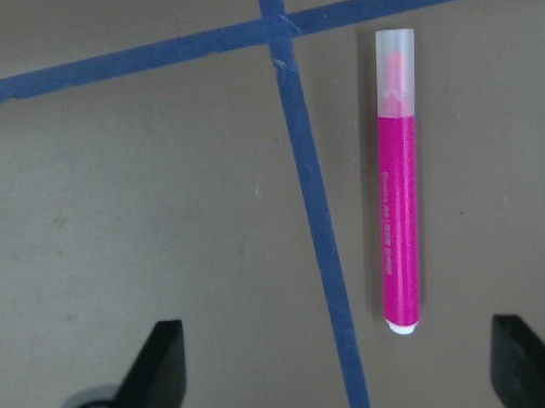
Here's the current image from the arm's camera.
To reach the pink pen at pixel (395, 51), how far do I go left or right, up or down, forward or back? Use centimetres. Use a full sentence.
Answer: 2.7 cm to the right, 9.2 cm up and 5.4 cm forward to get there.
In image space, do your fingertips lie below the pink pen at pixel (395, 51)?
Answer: Yes.
